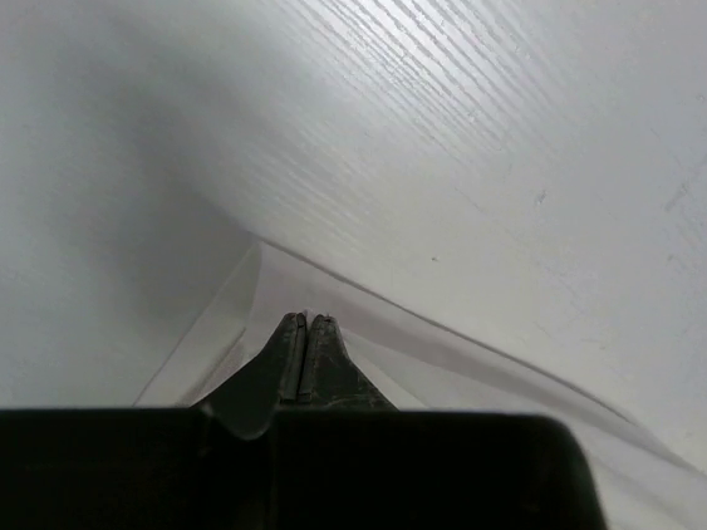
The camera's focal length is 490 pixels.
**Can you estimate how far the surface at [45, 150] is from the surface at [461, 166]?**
15.8 centimeters

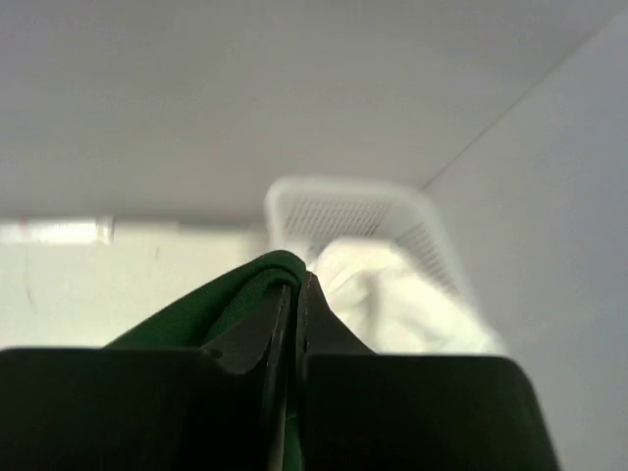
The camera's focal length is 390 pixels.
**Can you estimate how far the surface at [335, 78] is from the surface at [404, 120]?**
11.6 centimeters

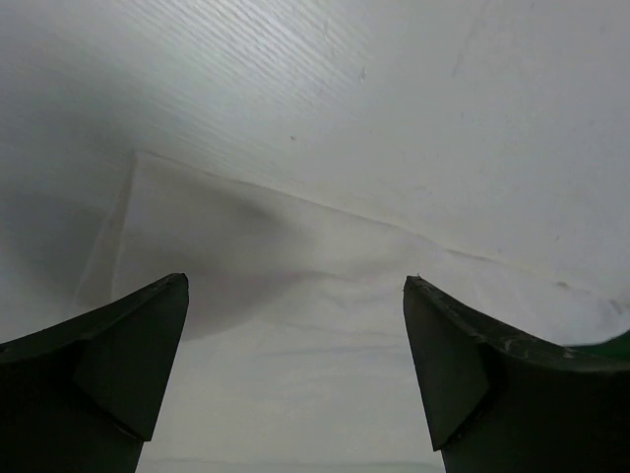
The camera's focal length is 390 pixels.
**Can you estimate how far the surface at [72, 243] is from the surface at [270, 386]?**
17.4 centimeters

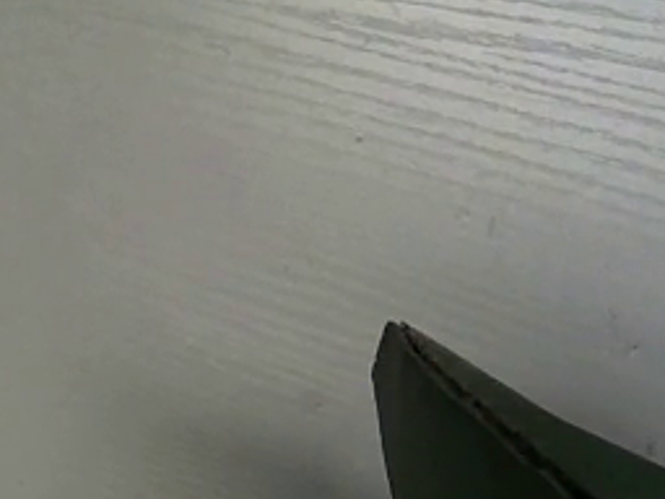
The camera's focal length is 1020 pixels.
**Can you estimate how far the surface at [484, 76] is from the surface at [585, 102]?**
2.3 centimeters

